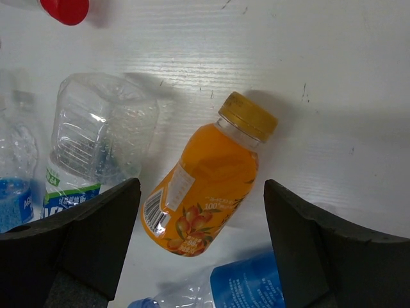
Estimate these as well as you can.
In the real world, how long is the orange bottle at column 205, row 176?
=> 0.115 m.
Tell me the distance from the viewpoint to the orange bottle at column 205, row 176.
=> 0.163 m.
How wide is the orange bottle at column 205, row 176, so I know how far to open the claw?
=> 0.052 m.
